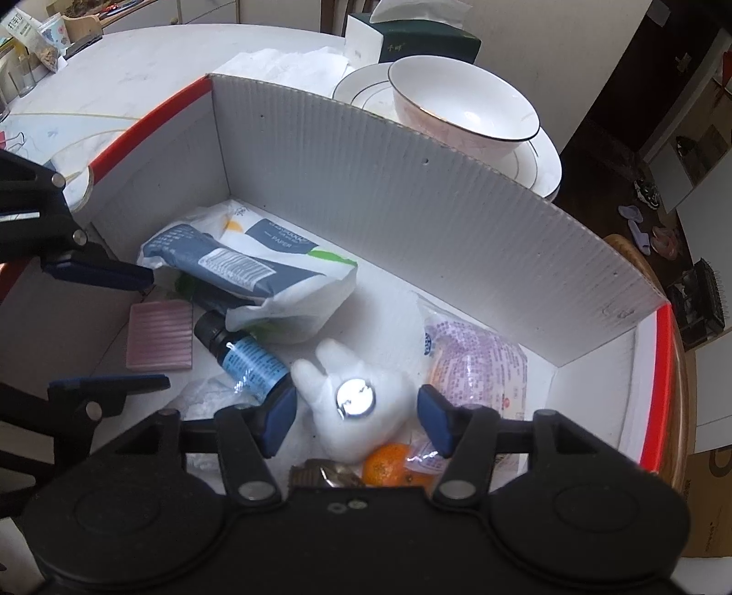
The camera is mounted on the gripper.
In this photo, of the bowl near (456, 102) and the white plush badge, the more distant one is the bowl.
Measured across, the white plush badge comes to 4cm.
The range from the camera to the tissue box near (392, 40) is 27cm.
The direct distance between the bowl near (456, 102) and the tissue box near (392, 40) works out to 13cm.
